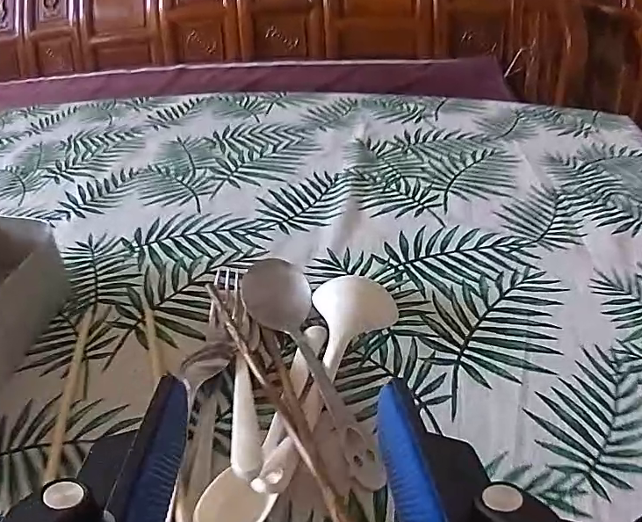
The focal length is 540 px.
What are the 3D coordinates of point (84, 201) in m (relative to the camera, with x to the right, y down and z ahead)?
(-0.228, -0.058, 0.487)

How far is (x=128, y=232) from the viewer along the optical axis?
44.0cm

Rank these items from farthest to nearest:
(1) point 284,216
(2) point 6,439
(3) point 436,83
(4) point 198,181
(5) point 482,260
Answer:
(3) point 436,83
(4) point 198,181
(1) point 284,216
(5) point 482,260
(2) point 6,439

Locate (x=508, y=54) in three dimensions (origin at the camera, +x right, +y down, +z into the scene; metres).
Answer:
(0.464, -0.500, 1.195)

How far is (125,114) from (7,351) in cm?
47.4

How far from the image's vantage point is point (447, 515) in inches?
2.93

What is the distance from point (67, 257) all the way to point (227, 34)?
1071 millimetres

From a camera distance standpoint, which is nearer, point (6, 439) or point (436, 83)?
point (6, 439)

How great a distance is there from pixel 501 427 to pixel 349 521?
98 mm

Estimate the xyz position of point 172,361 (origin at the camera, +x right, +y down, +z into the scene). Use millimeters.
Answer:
(-90, 61, 317)

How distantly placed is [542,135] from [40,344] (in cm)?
55.2

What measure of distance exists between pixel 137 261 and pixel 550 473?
1.056 feet

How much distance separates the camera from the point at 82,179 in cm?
53.1

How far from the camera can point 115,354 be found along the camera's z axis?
0.321 meters

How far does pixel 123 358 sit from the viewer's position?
1.043 feet

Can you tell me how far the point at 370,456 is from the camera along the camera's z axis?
25.8 centimetres

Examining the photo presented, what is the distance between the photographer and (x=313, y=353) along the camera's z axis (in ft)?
1.000

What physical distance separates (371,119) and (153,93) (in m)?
0.700

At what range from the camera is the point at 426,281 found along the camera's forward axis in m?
0.370

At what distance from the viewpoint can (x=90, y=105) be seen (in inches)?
29.28

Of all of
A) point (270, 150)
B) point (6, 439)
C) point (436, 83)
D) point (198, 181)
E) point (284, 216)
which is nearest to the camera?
point (6, 439)

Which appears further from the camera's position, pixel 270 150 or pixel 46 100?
pixel 46 100
